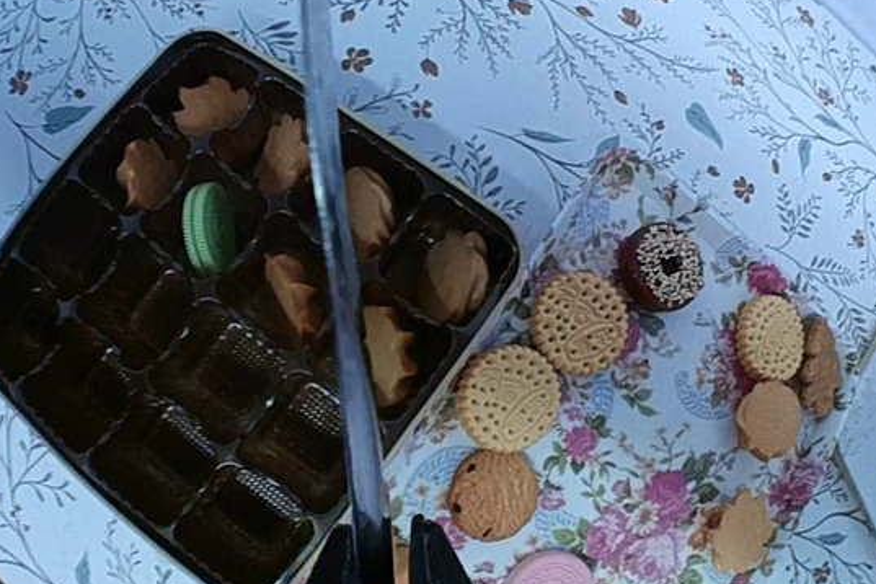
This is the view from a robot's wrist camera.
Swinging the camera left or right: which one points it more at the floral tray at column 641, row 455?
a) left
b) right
b) right
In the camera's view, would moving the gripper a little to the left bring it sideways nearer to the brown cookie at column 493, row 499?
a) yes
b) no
b) no
